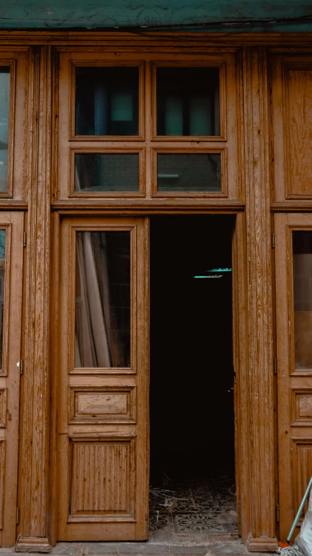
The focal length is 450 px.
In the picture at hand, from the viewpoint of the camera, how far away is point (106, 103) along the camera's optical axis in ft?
13.7

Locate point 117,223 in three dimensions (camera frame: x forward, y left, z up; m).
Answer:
(4.09, 0.35, 0.49)

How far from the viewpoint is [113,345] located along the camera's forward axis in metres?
4.04

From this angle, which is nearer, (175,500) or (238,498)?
(238,498)

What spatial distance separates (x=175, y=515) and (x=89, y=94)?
162 inches

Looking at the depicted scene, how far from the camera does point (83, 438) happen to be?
3.92 meters

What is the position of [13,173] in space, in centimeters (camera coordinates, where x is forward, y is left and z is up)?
(407, 129, 95)

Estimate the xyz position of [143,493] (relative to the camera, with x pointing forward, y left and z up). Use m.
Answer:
(3.89, 0.11, -1.85)

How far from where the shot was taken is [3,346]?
3939mm

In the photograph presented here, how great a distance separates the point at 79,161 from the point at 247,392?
2.55m

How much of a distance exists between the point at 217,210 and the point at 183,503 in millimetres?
3045

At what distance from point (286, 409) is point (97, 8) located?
151 inches

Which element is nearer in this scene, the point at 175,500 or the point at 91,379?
the point at 91,379

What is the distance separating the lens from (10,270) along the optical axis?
399 cm

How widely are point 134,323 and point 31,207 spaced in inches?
53.8

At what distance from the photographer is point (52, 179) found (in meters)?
4.03

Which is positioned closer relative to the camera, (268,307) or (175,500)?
(268,307)

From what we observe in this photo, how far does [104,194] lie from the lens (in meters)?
4.06

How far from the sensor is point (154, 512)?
4.51 meters

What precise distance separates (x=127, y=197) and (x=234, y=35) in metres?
1.73

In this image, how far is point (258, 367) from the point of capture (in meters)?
3.87
